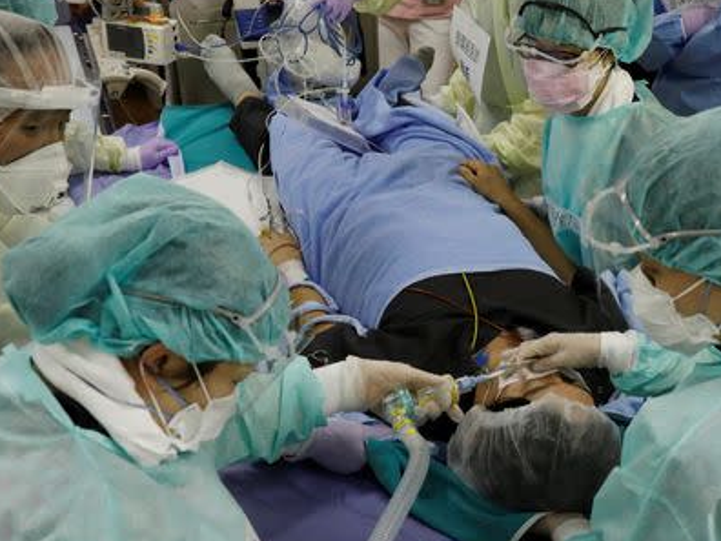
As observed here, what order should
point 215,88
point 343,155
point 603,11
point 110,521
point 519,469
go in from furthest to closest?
point 215,88 > point 343,155 > point 603,11 > point 519,469 > point 110,521

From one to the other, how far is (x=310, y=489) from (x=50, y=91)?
74 cm

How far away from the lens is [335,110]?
8.96 ft

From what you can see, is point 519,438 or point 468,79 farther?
point 468,79

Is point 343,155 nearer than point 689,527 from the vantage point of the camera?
No

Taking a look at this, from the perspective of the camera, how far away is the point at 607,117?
2.08 metres

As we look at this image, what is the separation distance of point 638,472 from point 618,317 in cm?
80

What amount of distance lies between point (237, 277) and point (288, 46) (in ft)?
5.79

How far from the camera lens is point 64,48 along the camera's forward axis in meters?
1.64

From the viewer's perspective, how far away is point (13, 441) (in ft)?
3.31

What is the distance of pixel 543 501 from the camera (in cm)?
143

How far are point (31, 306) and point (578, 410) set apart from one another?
0.78 meters

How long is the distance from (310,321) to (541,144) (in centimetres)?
79

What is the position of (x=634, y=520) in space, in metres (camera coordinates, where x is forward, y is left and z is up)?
(1.10, -0.31, -0.28)

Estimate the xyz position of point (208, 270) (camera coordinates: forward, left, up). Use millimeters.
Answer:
(1041, 155, 0)

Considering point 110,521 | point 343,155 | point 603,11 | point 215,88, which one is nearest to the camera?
point 110,521

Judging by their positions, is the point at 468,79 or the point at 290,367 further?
the point at 468,79

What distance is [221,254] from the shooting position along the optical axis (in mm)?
1057

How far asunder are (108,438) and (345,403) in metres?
0.55

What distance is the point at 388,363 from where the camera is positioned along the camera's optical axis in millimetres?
1566

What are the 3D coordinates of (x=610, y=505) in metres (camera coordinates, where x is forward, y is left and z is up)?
(1.16, -0.29, -0.28)

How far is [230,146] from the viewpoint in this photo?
2764 millimetres

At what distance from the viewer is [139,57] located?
2.24 meters
